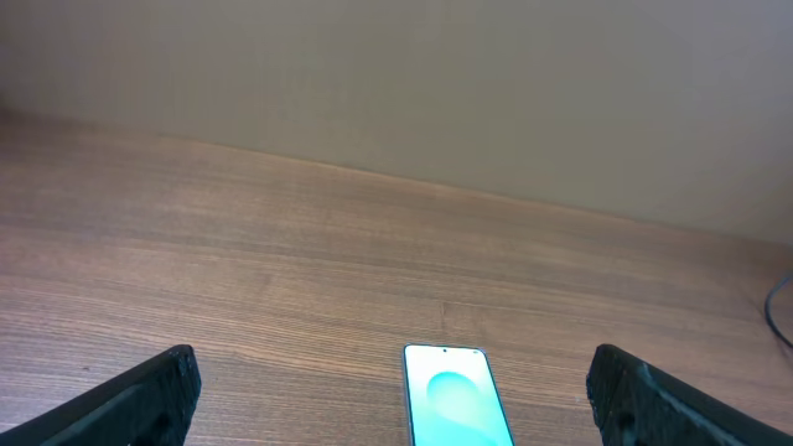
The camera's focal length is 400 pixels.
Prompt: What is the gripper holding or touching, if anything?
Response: Nothing

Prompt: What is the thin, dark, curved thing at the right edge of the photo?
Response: It looks like a cable.

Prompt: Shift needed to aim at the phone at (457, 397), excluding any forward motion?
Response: 1.8 inches to the right, 6.8 inches down

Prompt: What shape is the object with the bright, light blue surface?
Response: It is a rectangle with rounded corners.

